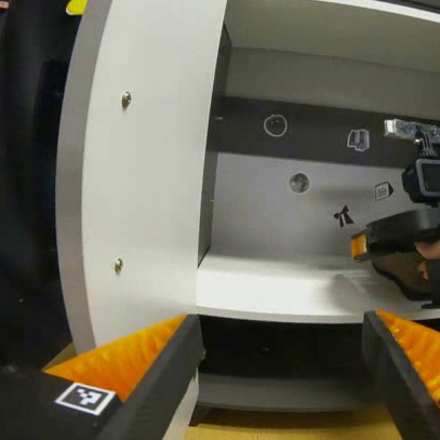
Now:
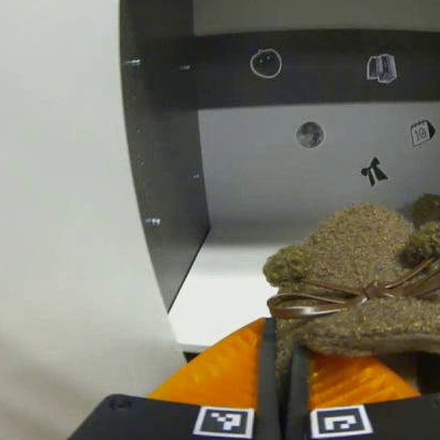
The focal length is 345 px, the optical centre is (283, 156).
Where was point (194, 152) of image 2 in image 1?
[211, 184]
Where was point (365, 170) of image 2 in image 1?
[337, 214]
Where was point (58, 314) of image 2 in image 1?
[163, 240]
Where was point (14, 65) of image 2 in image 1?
[181, 100]
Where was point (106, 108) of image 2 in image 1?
[198, 135]
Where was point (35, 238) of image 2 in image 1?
[168, 192]
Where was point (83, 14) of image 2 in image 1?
[201, 77]
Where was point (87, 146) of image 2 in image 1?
[189, 153]
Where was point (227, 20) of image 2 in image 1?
[252, 87]
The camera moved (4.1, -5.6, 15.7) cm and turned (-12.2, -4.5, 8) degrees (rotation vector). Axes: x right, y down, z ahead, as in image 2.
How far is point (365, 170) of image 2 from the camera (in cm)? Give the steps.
Same point in image 1: (337, 214)
Lens distortion: too large to triangulate
Depth ≈ 51.0 cm
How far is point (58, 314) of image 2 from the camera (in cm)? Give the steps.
Same point in image 1: (163, 240)
Lens distortion: too large to triangulate
Depth ≈ 12.8 cm
